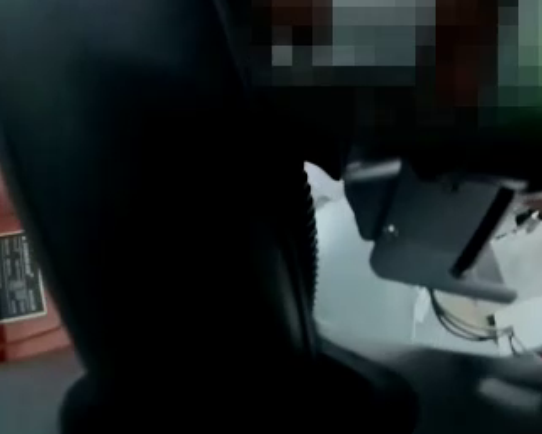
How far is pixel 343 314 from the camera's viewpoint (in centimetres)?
94.3

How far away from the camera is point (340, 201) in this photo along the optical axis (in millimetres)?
1194

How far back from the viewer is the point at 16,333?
4.19 inches

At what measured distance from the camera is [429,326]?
1.29 m

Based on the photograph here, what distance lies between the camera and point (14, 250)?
4.78 inches

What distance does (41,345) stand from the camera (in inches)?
4.55

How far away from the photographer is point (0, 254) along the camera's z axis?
0.11m

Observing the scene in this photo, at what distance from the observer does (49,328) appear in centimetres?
12.2
